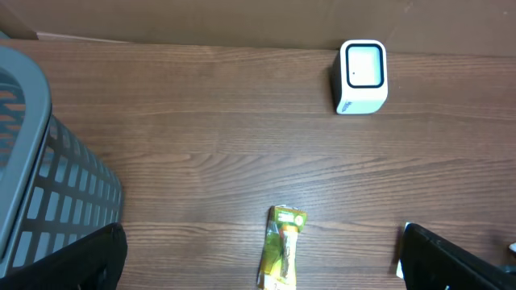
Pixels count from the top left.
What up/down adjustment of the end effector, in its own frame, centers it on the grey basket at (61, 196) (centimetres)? Down 8.7 cm
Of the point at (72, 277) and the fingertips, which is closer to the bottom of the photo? The point at (72, 277)
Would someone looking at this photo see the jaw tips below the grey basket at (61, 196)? Yes
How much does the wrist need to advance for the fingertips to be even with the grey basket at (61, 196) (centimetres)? Roughly 13.9 cm
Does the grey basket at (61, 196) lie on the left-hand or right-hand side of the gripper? Left
